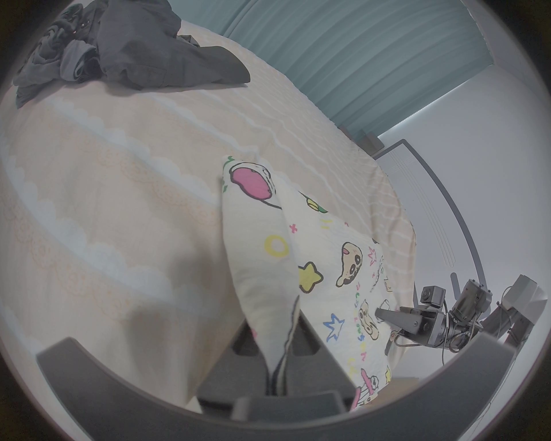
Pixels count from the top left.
Measured from the camera, the spot at pixel (x=217, y=140) is 14 cm away.
Seen from the camera, the spot at pixel (x=195, y=183) lies at a depth of 11 cm.
The spot at pixel (x=344, y=140) is more remote from the camera than the spot at pixel (x=142, y=189) by 75 cm.
